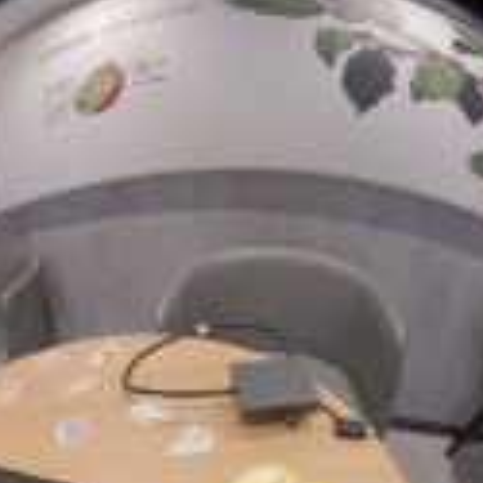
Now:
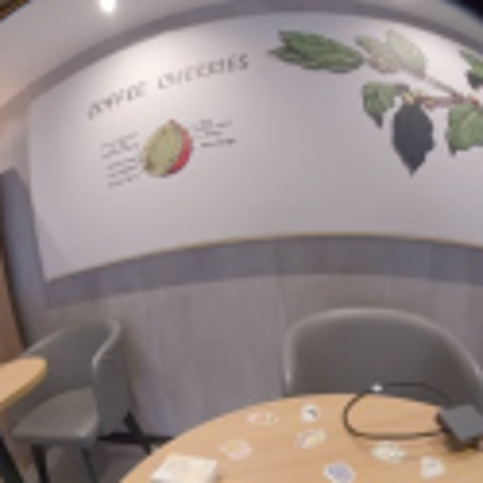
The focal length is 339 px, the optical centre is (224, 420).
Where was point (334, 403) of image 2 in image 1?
[136, 345]
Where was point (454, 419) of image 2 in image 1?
[252, 377]
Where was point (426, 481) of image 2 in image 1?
[171, 459]
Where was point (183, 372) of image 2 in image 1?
[100, 308]
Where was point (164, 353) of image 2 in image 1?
[82, 288]
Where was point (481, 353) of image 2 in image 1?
[425, 315]
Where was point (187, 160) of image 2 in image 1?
[117, 97]
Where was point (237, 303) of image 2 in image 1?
[153, 238]
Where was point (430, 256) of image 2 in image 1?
[373, 202]
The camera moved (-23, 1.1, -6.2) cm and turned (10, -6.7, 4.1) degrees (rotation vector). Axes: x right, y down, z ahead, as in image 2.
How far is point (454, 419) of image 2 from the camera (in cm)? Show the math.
Match in image 1: (252, 377)
Lens distortion: too large to triangulate
Depth by eye: about 35.1 cm
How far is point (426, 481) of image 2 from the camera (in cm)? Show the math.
Match in image 1: (171, 459)
Lens distortion: too large to triangulate
Depth by eye: about 31.9 cm
